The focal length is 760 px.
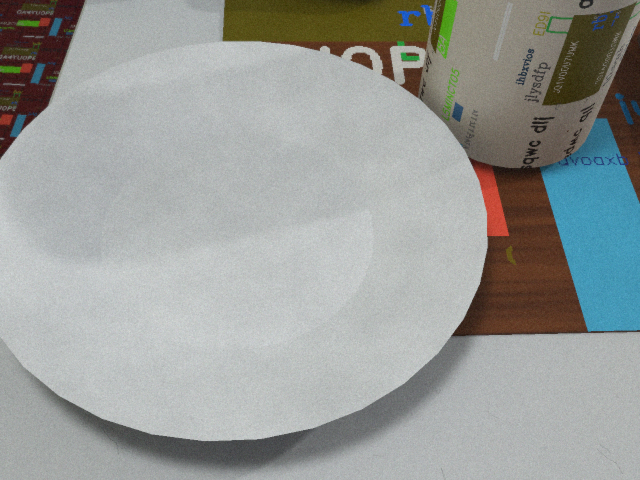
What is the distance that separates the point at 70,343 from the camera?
0.776 ft

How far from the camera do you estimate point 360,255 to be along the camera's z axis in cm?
27.4

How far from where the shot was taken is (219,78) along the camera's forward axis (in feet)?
1.03

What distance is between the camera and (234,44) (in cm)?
31.7

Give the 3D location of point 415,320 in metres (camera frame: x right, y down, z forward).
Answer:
(0.031, 0.026, 0.244)

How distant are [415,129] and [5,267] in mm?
156

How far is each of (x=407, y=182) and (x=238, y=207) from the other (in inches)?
2.52

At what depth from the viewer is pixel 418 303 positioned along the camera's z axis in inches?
9.84

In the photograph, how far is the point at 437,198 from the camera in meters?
0.28

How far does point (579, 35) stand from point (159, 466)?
0.626 feet

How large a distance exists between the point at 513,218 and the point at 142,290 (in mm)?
141

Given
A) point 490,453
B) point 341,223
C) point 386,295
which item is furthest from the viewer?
point 341,223

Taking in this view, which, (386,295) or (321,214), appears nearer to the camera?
(386,295)

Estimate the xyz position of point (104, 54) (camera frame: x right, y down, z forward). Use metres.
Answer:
(-0.097, -0.084, 0.343)

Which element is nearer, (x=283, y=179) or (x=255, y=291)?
(x=255, y=291)

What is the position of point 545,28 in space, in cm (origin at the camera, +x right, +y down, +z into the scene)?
(7.3, -6.9, 24.8)

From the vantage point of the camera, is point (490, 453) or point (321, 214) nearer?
point (490, 453)

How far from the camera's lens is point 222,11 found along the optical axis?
365 mm

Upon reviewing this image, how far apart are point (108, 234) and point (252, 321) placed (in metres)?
0.07

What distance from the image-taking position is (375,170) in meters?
0.29

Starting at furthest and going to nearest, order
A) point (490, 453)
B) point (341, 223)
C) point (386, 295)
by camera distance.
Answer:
point (341, 223), point (386, 295), point (490, 453)

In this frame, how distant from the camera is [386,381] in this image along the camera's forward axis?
0.742 feet

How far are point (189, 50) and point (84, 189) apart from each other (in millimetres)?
75
